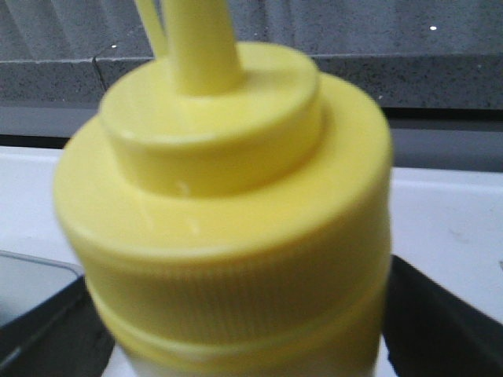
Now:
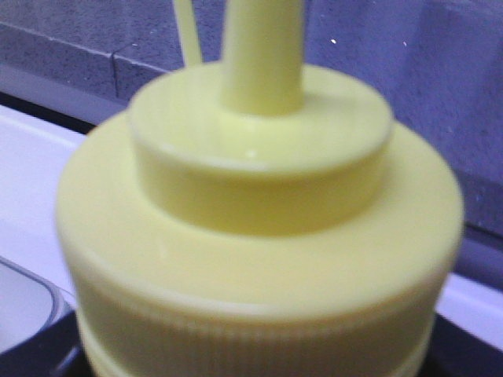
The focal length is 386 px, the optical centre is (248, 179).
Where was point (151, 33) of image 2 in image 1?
[128, 34]
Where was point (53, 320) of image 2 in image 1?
hidden
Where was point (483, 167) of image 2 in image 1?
[477, 52]
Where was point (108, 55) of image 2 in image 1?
[90, 60]
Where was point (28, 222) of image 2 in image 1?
[53, 231]
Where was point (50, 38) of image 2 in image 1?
[37, 62]
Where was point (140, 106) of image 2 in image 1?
moved
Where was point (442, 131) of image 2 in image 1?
[427, 35]
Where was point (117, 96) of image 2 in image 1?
hidden
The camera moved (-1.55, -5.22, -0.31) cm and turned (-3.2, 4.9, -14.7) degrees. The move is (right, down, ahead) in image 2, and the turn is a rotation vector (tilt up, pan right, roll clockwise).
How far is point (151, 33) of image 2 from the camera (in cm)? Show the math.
In image 1: (128, 34)
Lens distortion: small
With the camera's turn undone = (128, 34) rotated by (3.2, -4.9, 14.7) degrees = (134, -27)
Disparity in y = -27 − 33 = -60 px
Pixels from centre = -27 − 179 = -206 px
Depth = (focal length × move down − pixels from centre × move ahead) ÷ disparity = (386 × (-5.22) − (-206) × (-0.31)) ÷ (-60) = (-2014.92 − 63.86) ÷ (-60) = -2078.78 ÷ (-60) = 34.6 cm
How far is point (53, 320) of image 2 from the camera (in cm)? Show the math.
In image 1: hidden, so can't triangulate
Estimated depth ≈ 20.6 cm
